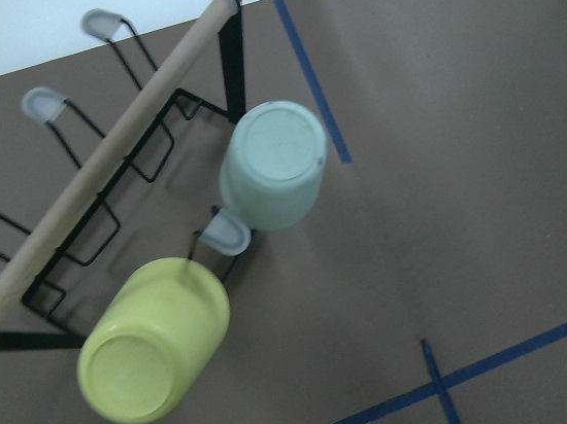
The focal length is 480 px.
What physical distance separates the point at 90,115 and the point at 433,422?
415 mm

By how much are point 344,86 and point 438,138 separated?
0.106 metres

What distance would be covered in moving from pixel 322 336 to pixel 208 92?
258mm

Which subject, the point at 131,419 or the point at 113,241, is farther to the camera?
the point at 113,241

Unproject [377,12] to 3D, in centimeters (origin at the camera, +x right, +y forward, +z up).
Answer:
(10.0, 51.1, 21.2)

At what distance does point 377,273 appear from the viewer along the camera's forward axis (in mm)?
433

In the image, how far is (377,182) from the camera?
0.457 m

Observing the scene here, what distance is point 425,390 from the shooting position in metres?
0.407

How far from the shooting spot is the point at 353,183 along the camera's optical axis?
1.496ft

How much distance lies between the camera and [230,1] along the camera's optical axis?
0.293 metres

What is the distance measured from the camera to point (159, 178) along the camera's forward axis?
1.460ft

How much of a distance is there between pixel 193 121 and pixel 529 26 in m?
0.371

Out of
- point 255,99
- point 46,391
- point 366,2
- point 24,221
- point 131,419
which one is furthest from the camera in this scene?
point 366,2

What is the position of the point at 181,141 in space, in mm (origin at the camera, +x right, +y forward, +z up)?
(-97, 457, 68)

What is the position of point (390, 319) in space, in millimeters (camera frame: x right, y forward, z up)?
(93, 422, -94)

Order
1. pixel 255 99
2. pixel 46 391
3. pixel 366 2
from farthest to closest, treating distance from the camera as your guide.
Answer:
pixel 366 2, pixel 255 99, pixel 46 391

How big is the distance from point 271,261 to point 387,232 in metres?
0.110

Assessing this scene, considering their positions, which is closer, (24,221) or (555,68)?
(24,221)

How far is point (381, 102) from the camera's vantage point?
0.482 meters

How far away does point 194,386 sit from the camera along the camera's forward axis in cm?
39.9

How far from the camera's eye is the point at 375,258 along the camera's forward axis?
43.7 centimetres

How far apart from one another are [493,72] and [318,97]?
0.603ft
